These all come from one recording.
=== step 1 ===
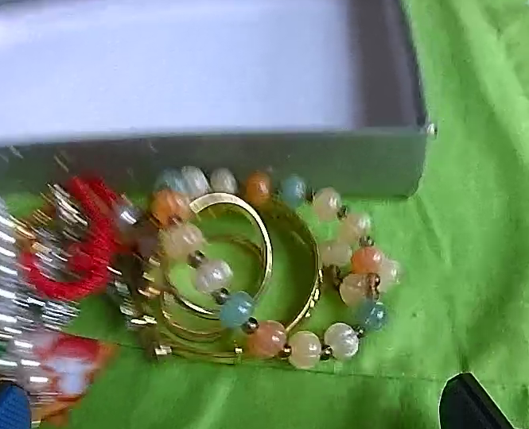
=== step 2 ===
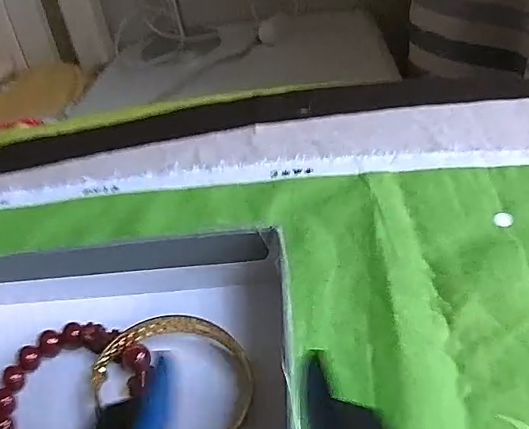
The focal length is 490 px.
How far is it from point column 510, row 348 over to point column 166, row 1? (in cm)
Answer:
89.0
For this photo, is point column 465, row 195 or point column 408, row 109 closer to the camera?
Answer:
point column 465, row 195
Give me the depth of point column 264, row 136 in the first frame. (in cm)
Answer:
15.1
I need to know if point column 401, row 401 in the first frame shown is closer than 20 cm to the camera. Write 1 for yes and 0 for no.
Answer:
1
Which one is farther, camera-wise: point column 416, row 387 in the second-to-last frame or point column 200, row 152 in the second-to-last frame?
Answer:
point column 200, row 152 in the second-to-last frame
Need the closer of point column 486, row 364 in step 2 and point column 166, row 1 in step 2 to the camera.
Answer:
point column 486, row 364 in step 2
